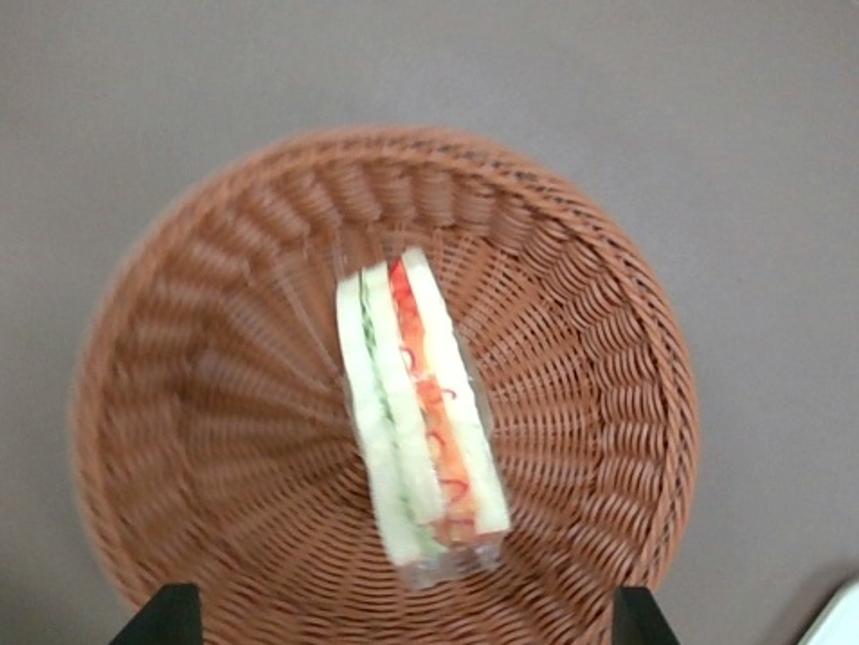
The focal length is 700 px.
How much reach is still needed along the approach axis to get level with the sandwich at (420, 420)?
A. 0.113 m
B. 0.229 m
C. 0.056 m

A

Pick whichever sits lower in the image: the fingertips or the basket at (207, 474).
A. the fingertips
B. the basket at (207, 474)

A

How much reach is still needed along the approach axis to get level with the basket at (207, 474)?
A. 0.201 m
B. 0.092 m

A

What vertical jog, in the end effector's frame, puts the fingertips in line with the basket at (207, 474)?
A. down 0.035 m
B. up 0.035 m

A

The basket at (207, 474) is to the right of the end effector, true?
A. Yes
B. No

B

